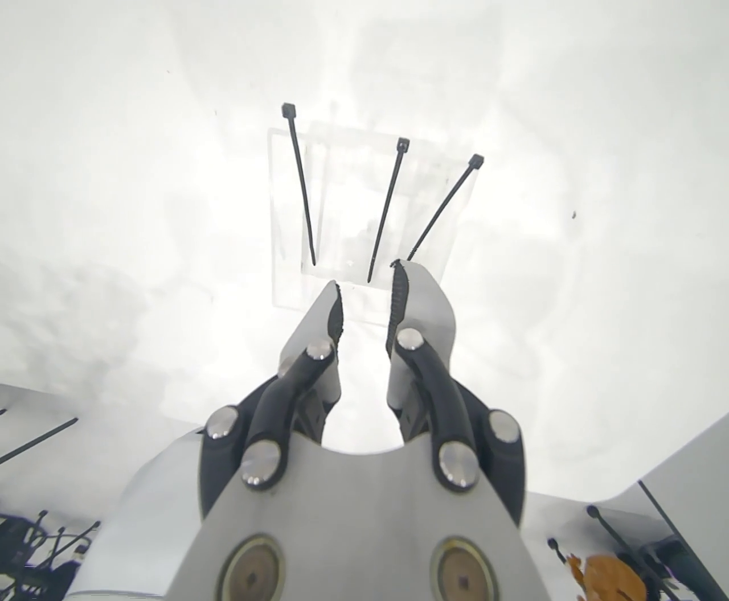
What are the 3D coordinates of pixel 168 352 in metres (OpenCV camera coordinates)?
(-0.207, 0.068, 0.245)

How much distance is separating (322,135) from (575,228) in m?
0.162

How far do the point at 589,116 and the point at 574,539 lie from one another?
2.488 metres

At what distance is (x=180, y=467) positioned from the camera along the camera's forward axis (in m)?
0.427

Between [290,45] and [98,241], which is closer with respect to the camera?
[290,45]

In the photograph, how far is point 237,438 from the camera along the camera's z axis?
66 millimetres

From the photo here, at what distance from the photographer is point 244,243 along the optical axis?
184mm

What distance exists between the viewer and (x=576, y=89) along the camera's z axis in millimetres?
127

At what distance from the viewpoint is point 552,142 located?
138 millimetres

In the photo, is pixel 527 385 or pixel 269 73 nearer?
pixel 269 73

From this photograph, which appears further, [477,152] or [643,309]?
[643,309]

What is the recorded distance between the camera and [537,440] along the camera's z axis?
9.59 inches

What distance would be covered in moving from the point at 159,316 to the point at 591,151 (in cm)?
33.9

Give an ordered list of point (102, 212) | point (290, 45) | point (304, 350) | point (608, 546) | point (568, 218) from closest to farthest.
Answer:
point (304, 350)
point (290, 45)
point (568, 218)
point (102, 212)
point (608, 546)

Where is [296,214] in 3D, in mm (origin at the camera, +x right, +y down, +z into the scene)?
(-58, -45, 170)

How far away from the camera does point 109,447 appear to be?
174.3 cm

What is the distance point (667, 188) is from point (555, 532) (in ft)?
7.608

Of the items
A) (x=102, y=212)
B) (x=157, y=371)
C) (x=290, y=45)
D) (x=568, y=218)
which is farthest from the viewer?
(x=157, y=371)

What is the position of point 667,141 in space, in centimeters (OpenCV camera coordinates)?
(15.0, -7.4, 13.4)

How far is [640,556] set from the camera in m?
1.486

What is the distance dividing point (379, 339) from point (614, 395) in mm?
200

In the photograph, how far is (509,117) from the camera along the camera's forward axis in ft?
0.440

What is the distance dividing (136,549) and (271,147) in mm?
550
